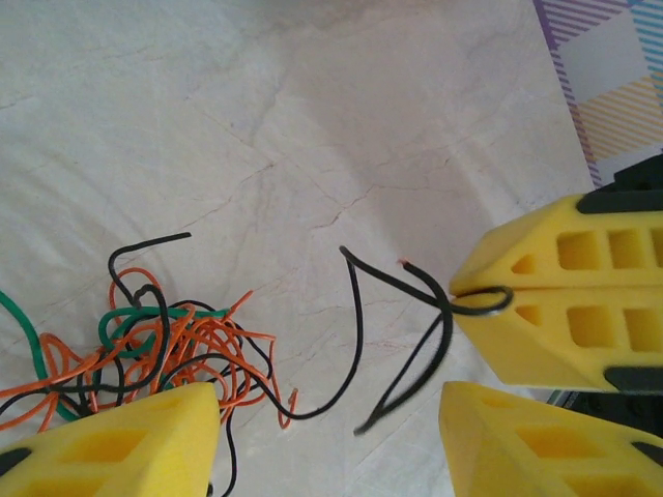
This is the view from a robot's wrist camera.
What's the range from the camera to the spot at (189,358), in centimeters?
About 17.1 cm from the camera.
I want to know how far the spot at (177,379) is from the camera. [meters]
I'd say 0.175 m.
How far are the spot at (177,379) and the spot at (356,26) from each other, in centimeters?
I get 27.6 cm.
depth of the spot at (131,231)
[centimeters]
Roughly 18.9 cm from the viewpoint.
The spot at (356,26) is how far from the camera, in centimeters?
Somewhere near 30.7 cm.
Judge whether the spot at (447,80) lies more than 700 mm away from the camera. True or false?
false
